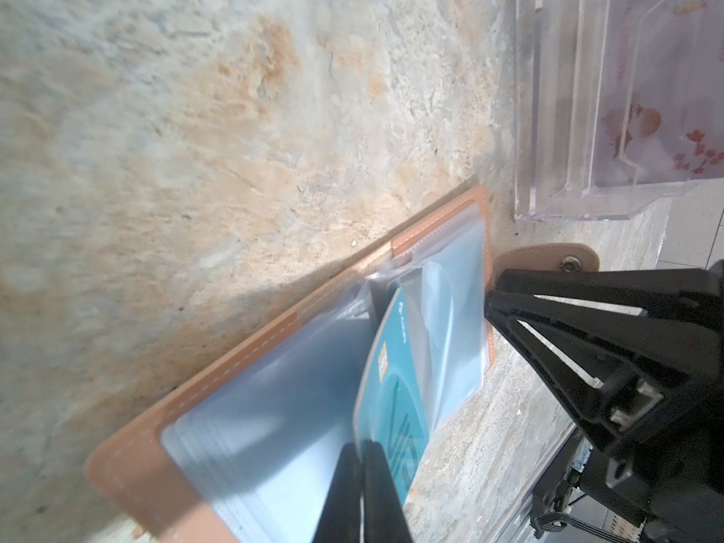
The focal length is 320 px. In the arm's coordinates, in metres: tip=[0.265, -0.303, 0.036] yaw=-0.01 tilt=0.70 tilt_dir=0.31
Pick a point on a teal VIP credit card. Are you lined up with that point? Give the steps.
Teal VIP credit card: pixel (392, 383)
Going straight down, the gripper lands at: (322, 413)
Offset right in the image: about 0.020 m
Offset up in the image: about 0.009 m
Image right, in the arm's axes = (cos(yaw), sin(yaw)) = (cos(-0.01), sin(-0.01)) = (1.000, -0.010)
Image up, in the arm's axes = (-sin(yaw), cos(yaw)) = (0.010, 1.000)
Move = offset right * image right + offset up * image up = 0.020 * (1.000, -0.010) + 0.009 * (0.010, 1.000) = (0.020, 0.009) m
Target = tip + move = (0.265, -0.303) + (0.020, 0.009) = (0.285, -0.294) m
Distance to move = sqrt(0.020^2 + 0.009^2) = 0.022 m
Lined up (within 0.02 m)? 0.022 >= 0.02, so no
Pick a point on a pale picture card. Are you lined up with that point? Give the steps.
Pale picture card: pixel (708, 95)
Going straight down, the gripper lands at: (322, 413)
Offset right in the image: about 0.171 m
Offset up in the image: about 0.108 m
Image right, in the arm's axes = (cos(yaw), sin(yaw)) = (cos(-0.01), sin(-0.01)) = (1.000, -0.010)
Image up, in the arm's axes = (-sin(yaw), cos(yaw)) = (0.010, 1.000)
Move = offset right * image right + offset up * image up = 0.171 * (1.000, -0.010) + 0.108 * (0.010, 1.000) = (0.172, 0.106) m
Target = tip + move = (0.265, -0.303) + (0.172, 0.106) = (0.437, -0.197) m
Distance to move = sqrt(0.172^2 + 0.106^2) = 0.202 m
Lined up (within 0.02 m)? 0.202 >= 0.02, so no
